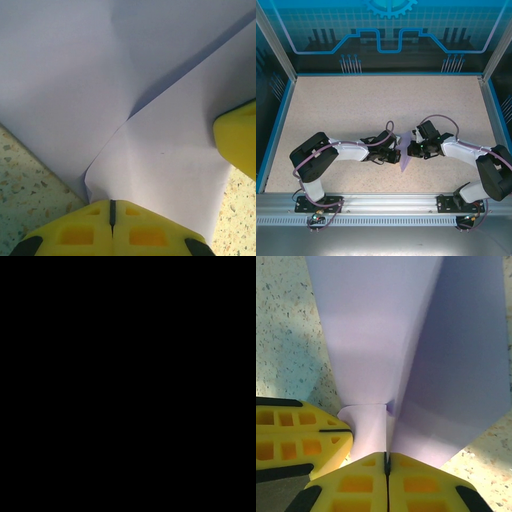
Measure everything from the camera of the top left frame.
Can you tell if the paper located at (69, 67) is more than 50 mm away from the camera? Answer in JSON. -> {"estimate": true}
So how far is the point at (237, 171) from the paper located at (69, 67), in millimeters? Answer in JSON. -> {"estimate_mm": 115}
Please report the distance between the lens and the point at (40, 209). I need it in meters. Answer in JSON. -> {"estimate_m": 0.080}
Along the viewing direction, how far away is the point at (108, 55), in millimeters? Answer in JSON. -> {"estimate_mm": 91}
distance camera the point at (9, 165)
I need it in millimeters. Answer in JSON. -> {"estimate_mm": 74}
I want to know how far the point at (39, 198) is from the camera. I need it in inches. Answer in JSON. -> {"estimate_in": 3.1}
